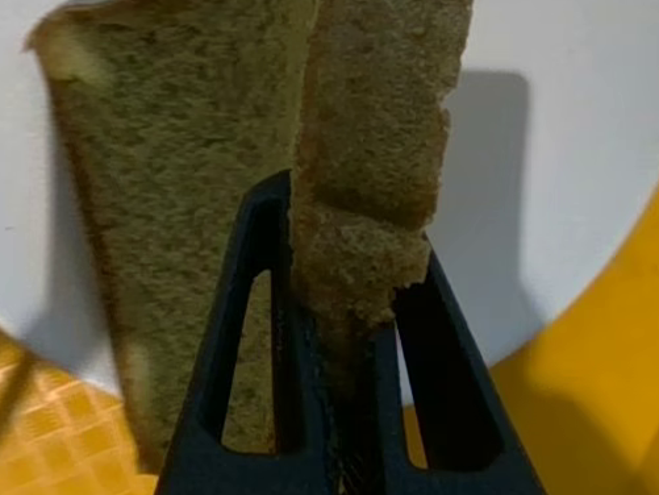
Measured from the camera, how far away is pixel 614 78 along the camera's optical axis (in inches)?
8.50

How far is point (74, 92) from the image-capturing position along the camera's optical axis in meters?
0.176

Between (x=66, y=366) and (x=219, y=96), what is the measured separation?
81mm

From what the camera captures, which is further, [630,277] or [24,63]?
[630,277]

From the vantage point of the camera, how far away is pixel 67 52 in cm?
17.8

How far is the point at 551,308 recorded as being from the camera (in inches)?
8.73

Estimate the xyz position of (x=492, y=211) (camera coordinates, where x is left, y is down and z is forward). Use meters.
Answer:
(-0.040, -0.009, 0.218)

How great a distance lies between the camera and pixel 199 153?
0.160 m

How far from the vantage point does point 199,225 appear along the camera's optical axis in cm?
16.3

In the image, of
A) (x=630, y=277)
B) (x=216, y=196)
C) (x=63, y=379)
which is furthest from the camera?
(x=630, y=277)

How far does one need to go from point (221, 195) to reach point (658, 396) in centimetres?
15.9

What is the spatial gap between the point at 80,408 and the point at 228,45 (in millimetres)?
111

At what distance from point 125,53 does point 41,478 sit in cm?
12.1

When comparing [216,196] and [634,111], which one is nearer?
[216,196]

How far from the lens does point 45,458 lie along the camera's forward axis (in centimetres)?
21.7

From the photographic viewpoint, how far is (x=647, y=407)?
0.837ft

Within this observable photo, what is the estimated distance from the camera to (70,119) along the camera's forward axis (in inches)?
7.13

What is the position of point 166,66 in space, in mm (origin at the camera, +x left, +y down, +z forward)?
(32, -35, 158)

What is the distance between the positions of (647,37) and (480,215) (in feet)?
0.192

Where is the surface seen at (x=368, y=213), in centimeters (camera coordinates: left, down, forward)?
(-0.4, -0.4, 9.6)

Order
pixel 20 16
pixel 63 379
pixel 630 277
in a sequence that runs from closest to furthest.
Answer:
1. pixel 20 16
2. pixel 63 379
3. pixel 630 277

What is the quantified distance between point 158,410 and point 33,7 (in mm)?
95
